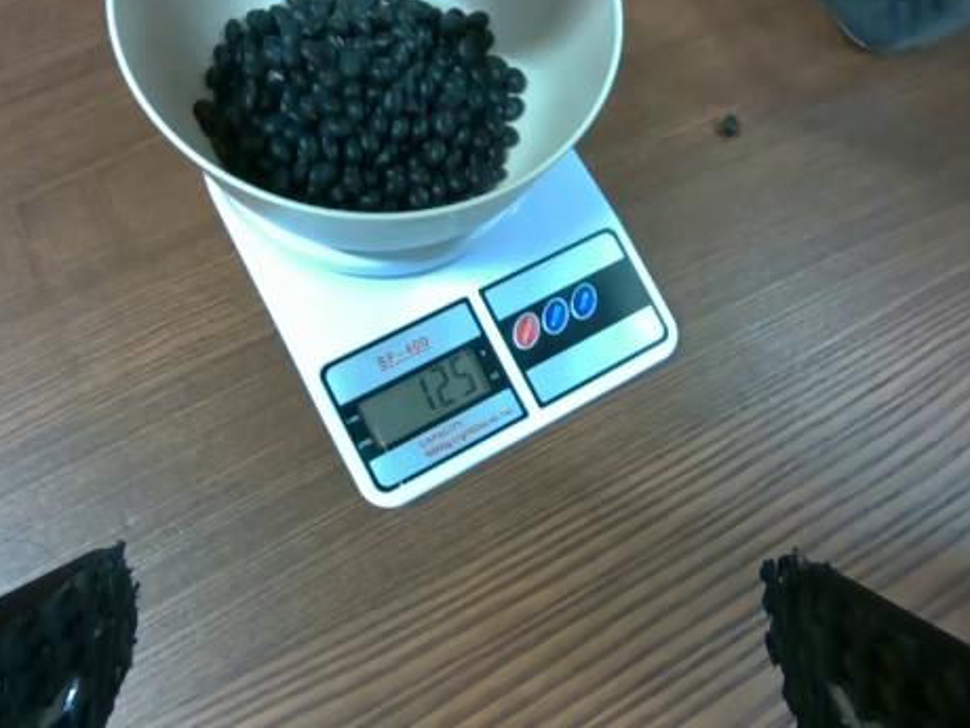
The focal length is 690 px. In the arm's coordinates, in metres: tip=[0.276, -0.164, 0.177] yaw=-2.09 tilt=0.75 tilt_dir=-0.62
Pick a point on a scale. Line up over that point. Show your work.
Scale: at (458, 340)
Where the gripper would land: (421, 568)
Offset right in the image ≈ 0.012 m
Offset up in the image ≈ 0.088 m
Image right, in the arm's axes = (cos(yaw), sin(yaw)) = (cos(-2.09), sin(-2.09)) = (-0.496, -0.868)
Image up, in the arm's axes = (-sin(yaw), cos(yaw)) = (0.868, -0.496)
Move = offset right × image right + offset up × image up = 0.012 × (-0.496, -0.868) + 0.088 × (0.868, -0.496) = (0.070, -0.054) m
Target = tip + move = (0.276, -0.164) + (0.070, -0.054) = (0.346, -0.218) m
Length of the move = √(0.070² + (-0.054)²) = 0.088 m
Lined up before the move (within 0.02 m)? 0.088 ≥ 0.02, so no
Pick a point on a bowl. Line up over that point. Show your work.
Bowl: at (553, 7)
Where the gripper would land: (421, 568)
Offset right in the image ≈ 0.044 m
Offset up in the image ≈ 0.212 m
Image right, in the arm's axes = (cos(yaw), sin(yaw)) = (cos(-2.09), sin(-2.09)) = (-0.496, -0.868)
Image up, in the arm's axes = (-sin(yaw), cos(yaw)) = (0.868, -0.496)
Move = offset right × image right + offset up × image up = 0.044 × (-0.496, -0.868) + 0.212 × (0.868, -0.496) = (0.162, -0.143) m
Target = tip + move = (0.276, -0.164) + (0.162, -0.143) = (0.438, -0.307) m
Length of the move = √(0.162² + (-0.143)²) = 0.216 m
Lined up before the move (within 0.02 m)? 0.216 ≥ 0.02, so no
